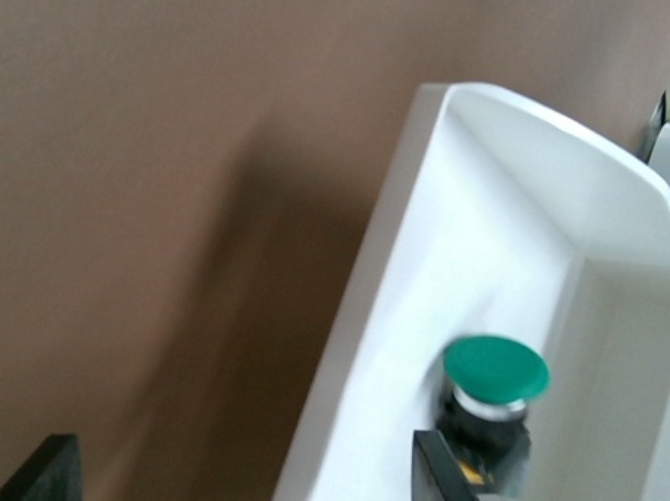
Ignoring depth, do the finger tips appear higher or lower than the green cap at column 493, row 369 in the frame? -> Lower
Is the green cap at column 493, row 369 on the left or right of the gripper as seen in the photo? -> Right
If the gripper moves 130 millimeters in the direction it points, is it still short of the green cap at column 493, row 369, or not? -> No
